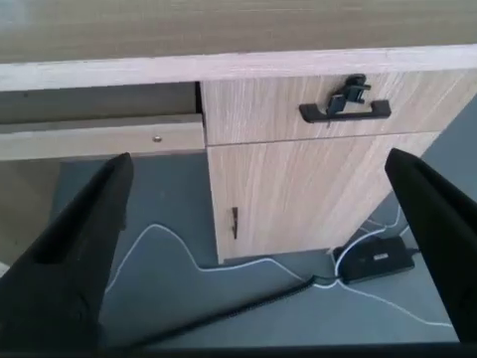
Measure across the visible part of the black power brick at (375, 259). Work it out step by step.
Physical size ≈ 11.4 cm
Opposite edges: (371, 236), (378, 274)
Apparent size = √((378 - 371)² + (274 - 236)²) = 39 px
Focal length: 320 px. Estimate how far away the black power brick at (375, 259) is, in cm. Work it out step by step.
Depth = focal length × physical size / apparent size = 320 × 11.4 / 39 = 93.5 cm
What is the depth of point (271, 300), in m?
0.913
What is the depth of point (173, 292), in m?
0.898
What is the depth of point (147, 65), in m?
0.291
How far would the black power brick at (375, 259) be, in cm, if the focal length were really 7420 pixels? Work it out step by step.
Depth = focal length × physical size / apparent size = 7420 × 11.4 / 39 = 2168.9 cm
